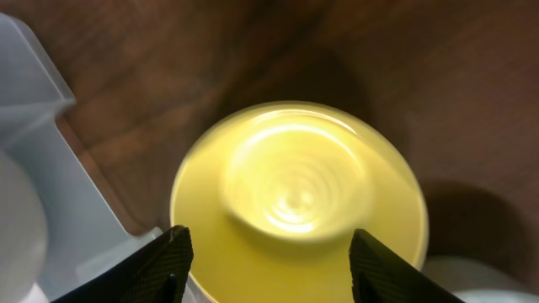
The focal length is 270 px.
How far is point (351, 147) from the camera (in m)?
0.156
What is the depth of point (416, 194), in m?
0.125
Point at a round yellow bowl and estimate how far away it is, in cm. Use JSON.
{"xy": [292, 177], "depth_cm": 17.0}
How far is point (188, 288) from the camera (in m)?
0.198
